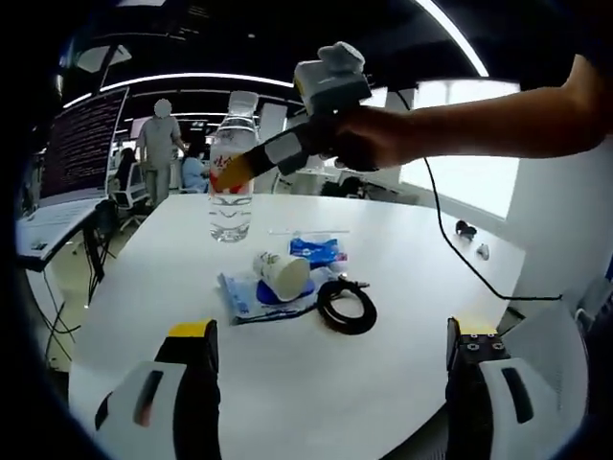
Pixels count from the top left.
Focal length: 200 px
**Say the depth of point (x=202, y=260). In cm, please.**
38.2 centimeters

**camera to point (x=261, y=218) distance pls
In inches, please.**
27.5 inches

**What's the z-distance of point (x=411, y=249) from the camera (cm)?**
66.3 centimeters

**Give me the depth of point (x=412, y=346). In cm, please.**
26.0 centimeters

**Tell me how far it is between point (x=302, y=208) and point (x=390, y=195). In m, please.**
2.021 meters

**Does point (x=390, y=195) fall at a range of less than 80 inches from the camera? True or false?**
False

